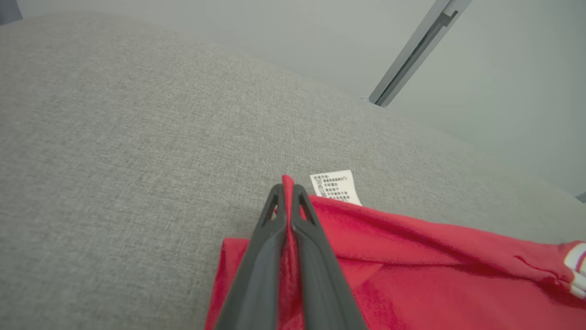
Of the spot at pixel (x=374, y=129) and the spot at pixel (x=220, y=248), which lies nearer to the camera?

spot at pixel (x=220, y=248)

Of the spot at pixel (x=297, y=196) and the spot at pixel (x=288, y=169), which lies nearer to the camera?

spot at pixel (x=297, y=196)

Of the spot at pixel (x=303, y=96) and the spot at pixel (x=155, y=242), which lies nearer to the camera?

spot at pixel (x=155, y=242)

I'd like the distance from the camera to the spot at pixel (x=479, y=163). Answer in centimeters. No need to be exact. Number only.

31

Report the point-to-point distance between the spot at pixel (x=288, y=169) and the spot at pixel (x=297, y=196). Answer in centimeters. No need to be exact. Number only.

7

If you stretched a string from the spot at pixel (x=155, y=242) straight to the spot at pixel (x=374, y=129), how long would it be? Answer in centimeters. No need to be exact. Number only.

24

